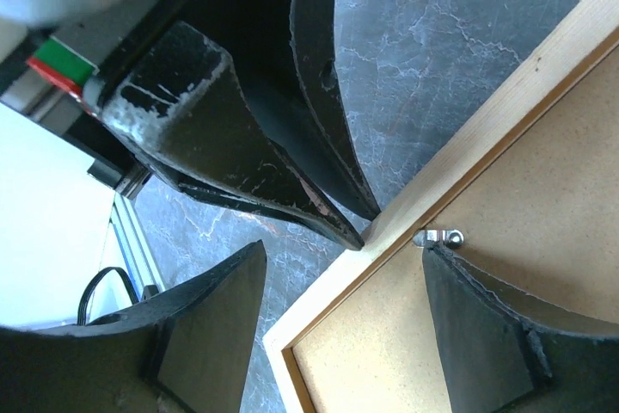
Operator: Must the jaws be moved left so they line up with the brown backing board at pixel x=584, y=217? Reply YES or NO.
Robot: NO.
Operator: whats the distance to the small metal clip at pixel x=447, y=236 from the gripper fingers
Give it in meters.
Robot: 0.042
